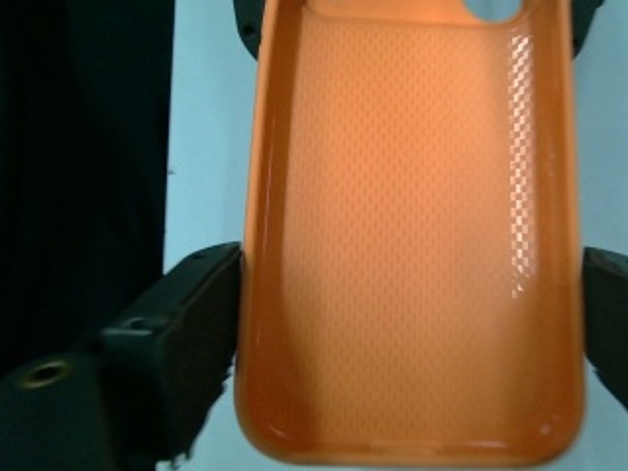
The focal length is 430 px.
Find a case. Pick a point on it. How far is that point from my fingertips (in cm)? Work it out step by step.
Where the fingertips would meet: at (400, 260), depth ~ 11.2 cm
Case: at (407, 226), depth ~ 10.0 cm
Forward = object depth - fingertip depth = 10.0 - 11.2 = -1.2 cm
Right of the fingertips ~ 0.1 cm
Down from the fingertips ~ -0.9 cm
Total distance = sqrt(forward**2 + right**2 + down**2) = sqrt((-1.2)**2 + 0.1**2 + (-0.9)**2) = 1.5 cm
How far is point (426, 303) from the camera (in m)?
0.096
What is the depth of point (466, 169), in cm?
10.2
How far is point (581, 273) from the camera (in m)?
0.088
